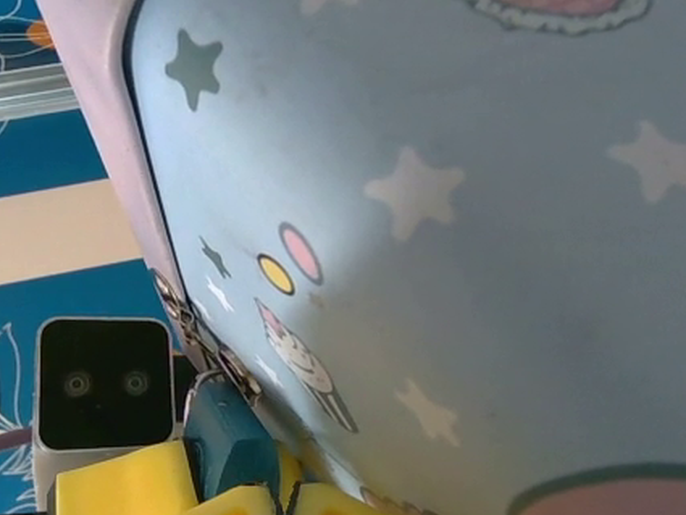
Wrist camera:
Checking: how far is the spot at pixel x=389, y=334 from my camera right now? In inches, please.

~2.5 in

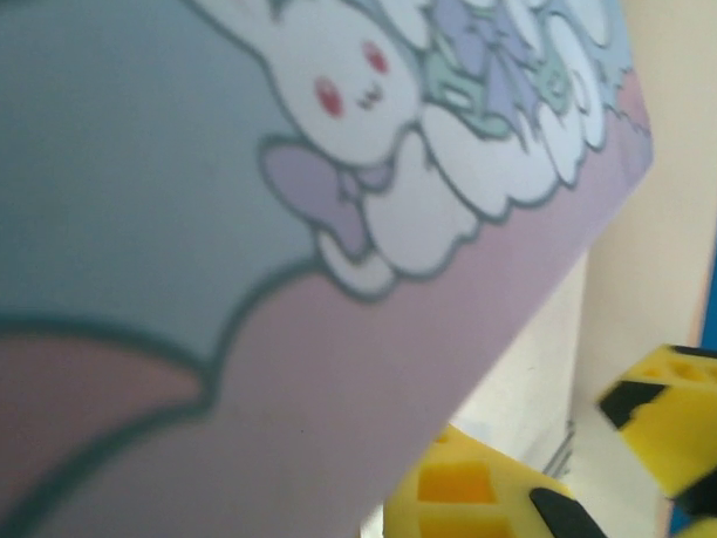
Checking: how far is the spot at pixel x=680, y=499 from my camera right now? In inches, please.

~6.6 in

